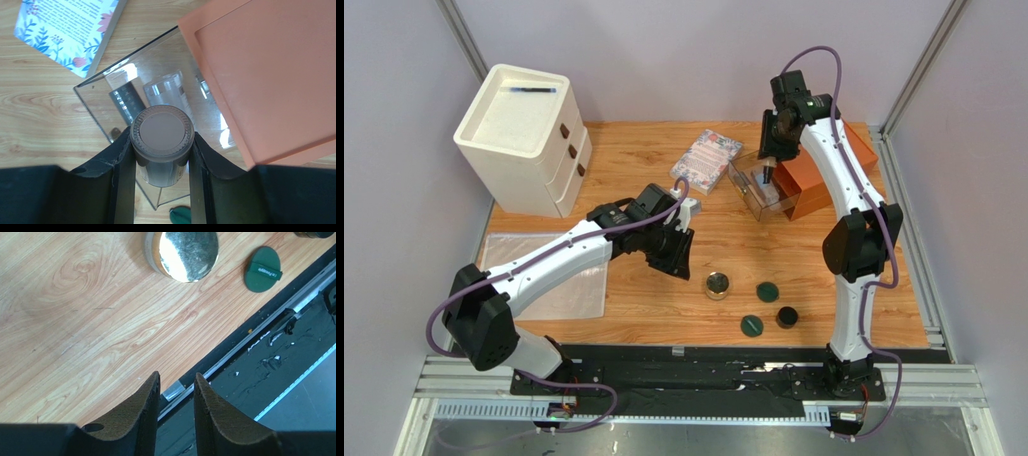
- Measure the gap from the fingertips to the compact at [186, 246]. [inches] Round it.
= 5
